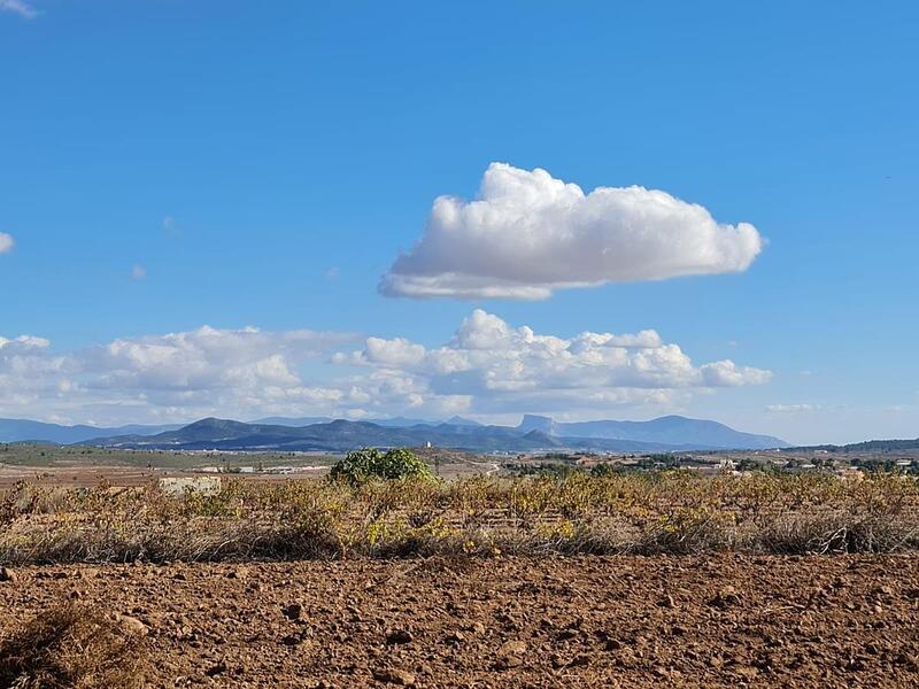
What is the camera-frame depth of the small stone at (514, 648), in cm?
853.1
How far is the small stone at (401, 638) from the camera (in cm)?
875.0
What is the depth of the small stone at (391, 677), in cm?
768.4
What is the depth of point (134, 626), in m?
8.680
